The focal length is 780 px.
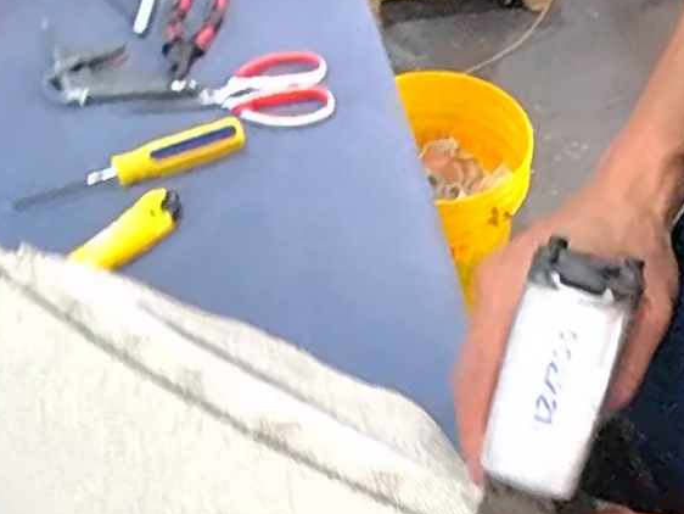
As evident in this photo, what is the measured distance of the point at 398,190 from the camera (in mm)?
812

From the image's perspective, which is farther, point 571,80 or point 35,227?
point 571,80

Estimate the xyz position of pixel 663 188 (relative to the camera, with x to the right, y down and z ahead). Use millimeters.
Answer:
(143, -31, 329)

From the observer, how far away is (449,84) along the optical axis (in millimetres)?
1405

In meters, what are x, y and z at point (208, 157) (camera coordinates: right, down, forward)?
(-0.116, -0.089, 0.741)

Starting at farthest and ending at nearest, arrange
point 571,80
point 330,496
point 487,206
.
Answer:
1. point 571,80
2. point 487,206
3. point 330,496

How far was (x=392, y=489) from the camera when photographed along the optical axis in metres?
0.329

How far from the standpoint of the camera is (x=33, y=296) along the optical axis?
0.415 meters

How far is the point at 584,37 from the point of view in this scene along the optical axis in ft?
6.767

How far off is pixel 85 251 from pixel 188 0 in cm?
37.5

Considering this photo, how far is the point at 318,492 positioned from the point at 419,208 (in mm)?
516

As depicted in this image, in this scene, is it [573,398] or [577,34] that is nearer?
[573,398]

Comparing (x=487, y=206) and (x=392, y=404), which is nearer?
(x=392, y=404)

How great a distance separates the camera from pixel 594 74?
1995 mm

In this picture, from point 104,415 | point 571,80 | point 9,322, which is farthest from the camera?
point 571,80

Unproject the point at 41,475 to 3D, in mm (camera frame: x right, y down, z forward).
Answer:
(-151, 113, 423)

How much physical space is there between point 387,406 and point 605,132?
167.6 cm

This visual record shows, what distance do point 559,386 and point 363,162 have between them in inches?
21.38

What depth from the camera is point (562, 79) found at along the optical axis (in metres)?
2.000

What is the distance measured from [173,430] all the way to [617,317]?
20.4cm

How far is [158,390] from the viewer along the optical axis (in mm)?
371

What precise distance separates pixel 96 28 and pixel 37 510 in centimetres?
69.1

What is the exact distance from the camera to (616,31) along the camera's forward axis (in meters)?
2.106
